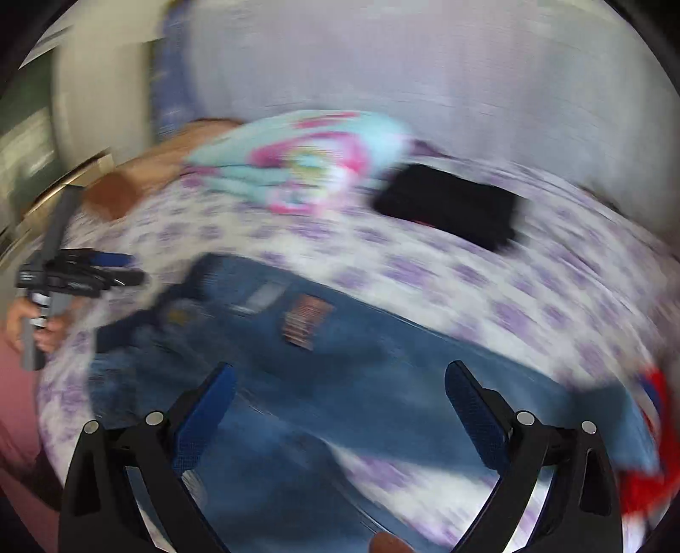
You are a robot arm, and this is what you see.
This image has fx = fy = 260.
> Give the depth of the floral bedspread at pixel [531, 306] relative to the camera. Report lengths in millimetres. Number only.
282
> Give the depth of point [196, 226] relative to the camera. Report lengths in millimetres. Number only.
375
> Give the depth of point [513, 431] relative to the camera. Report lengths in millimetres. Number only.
60
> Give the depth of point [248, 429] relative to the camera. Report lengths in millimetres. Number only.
179
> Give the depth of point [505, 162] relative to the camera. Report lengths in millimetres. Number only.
443
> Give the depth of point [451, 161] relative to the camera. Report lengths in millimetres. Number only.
508
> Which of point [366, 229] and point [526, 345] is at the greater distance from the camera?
point [366, 229]
